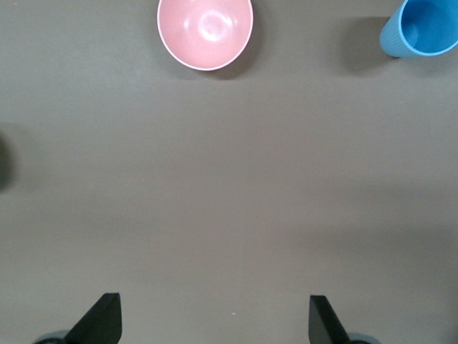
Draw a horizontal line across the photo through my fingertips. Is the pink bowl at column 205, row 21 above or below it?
Above.
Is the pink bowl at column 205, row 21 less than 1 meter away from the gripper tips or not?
Yep.
